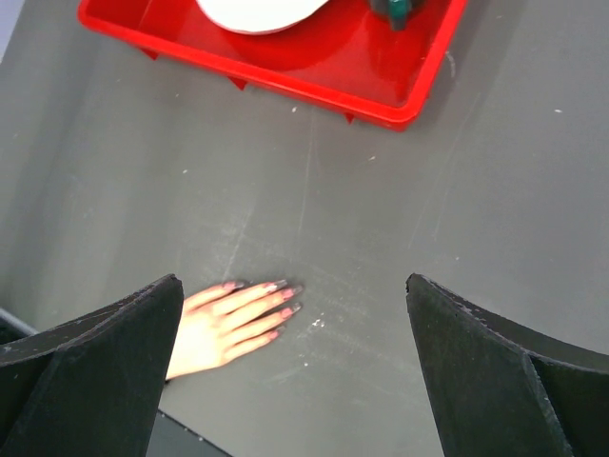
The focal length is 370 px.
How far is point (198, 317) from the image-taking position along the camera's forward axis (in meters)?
0.417

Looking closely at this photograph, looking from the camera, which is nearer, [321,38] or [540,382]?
[540,382]

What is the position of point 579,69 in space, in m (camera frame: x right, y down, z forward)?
(0.274, -0.162, 0.367)

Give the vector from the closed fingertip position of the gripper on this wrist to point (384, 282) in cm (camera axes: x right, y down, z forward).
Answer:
(8.9, 3.4, 24.9)

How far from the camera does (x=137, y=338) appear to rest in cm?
10.7

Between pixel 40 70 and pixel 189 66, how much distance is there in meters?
0.267

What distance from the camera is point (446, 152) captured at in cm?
39.4

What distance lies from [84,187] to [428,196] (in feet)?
1.518

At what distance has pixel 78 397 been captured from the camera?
0.260 feet

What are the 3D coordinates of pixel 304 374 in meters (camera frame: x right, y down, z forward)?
(0.001, 0.158, 0.411)

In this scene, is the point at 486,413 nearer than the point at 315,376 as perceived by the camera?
Yes

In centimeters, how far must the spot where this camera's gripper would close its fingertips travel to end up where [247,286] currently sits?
30.1

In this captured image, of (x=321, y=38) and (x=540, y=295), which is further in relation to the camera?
(x=321, y=38)

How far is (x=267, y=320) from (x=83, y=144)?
1.235 feet

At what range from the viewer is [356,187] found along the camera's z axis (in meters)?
0.417

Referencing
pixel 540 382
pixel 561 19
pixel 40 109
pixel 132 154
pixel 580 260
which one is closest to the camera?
pixel 540 382

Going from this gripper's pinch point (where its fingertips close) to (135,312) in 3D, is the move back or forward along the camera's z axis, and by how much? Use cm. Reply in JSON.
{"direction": "back", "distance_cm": 4.3}

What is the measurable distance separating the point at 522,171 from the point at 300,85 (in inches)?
9.40

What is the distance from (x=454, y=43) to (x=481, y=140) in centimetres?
11.4

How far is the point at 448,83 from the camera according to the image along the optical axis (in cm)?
40.0

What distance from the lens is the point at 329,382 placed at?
0.403 meters

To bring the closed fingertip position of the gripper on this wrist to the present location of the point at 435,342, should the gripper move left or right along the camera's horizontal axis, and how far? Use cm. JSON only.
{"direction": "right", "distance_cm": 4.5}

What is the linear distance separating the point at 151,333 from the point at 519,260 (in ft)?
1.177

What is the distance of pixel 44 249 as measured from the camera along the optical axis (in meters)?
0.532

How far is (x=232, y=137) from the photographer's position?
1.530ft

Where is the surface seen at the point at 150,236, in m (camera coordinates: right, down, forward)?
(-0.200, 0.006, 0.485)

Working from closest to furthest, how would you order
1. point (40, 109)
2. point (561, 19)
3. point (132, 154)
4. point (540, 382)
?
point (540, 382), point (561, 19), point (132, 154), point (40, 109)
